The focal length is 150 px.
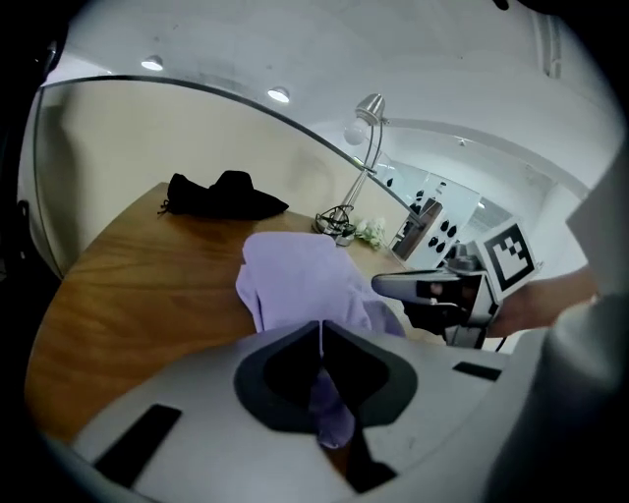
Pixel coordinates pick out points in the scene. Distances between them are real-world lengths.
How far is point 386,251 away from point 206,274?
708 mm

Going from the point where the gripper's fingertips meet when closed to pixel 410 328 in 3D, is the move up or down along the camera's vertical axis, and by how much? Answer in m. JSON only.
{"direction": "down", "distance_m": 0.093}

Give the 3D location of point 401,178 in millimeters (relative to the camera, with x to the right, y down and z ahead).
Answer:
(2177, -1856, 3346)

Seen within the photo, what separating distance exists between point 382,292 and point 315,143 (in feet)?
1.53

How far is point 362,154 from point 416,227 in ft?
9.51

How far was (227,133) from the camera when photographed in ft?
0.95

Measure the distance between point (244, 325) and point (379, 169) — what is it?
4.52 metres

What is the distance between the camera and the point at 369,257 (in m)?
0.48

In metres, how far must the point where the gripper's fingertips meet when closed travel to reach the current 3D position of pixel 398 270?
0.52

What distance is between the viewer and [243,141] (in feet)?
1.06

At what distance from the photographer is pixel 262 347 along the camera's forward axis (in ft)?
0.22

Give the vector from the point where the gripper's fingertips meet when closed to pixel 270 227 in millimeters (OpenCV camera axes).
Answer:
(-122, -107, 238)

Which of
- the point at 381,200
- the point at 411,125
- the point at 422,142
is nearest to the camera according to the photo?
the point at 381,200

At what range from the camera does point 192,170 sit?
29.7 cm

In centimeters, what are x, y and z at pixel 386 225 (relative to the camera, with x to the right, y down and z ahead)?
(41.4, -14.4, 83.8)

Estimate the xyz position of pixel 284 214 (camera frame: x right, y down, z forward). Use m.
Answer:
(-0.107, -0.112, 0.462)

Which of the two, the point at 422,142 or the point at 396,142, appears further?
the point at 396,142

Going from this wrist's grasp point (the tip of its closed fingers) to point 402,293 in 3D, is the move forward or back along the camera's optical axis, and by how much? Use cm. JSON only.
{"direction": "forward", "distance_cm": 4.8}

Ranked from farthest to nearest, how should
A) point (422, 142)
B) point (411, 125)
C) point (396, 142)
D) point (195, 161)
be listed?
point (396, 142)
point (422, 142)
point (411, 125)
point (195, 161)

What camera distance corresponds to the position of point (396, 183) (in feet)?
11.30

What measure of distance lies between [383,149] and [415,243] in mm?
3159

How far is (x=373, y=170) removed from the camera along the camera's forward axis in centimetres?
39.7

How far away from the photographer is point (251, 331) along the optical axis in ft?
0.43

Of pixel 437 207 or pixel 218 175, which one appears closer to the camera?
pixel 218 175

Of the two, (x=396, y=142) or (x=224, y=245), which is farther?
(x=396, y=142)

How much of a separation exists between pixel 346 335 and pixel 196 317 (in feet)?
0.45

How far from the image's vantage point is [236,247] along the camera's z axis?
22.7 centimetres
